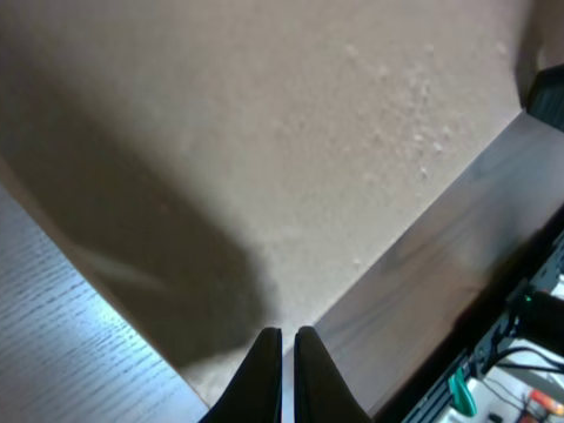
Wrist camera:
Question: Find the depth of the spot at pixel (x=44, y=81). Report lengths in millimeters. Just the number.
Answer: 144

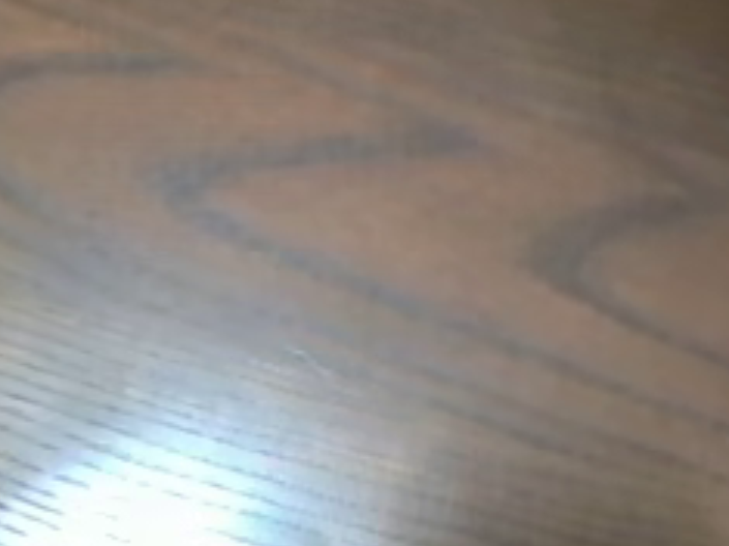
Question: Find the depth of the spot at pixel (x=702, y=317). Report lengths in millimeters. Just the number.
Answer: 361

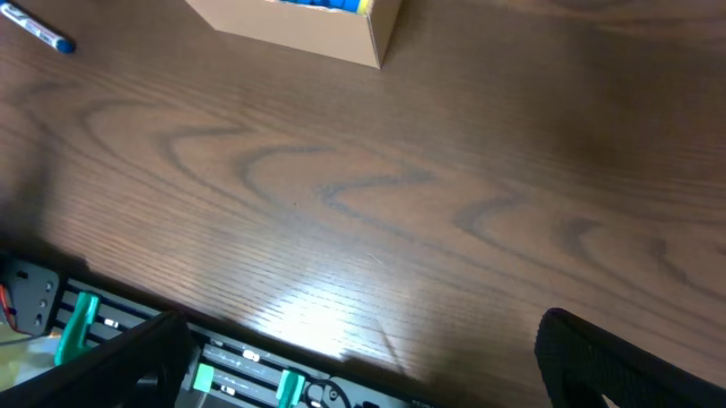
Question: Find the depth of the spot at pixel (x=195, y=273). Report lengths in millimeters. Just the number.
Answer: 390

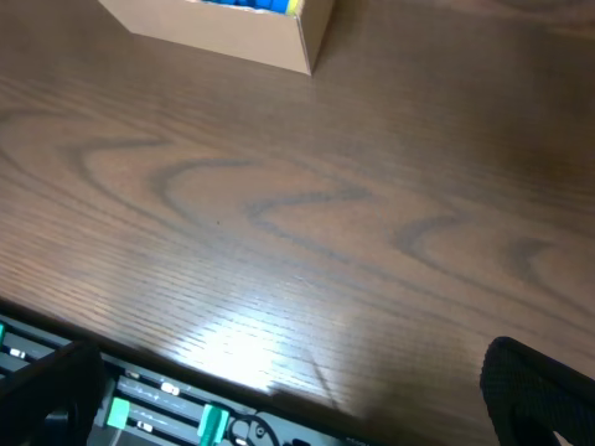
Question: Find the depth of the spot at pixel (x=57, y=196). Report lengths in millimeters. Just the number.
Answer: 398

